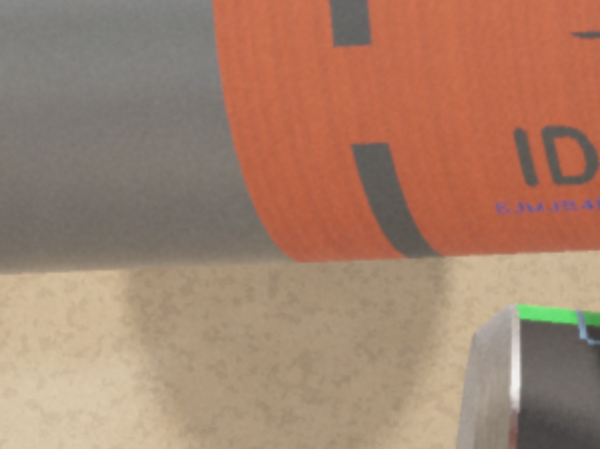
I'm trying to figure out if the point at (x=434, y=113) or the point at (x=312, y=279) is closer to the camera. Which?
The point at (x=434, y=113)
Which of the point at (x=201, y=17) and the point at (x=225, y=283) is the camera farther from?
The point at (x=225, y=283)
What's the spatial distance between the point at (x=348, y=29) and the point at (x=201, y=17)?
1.6 centimetres
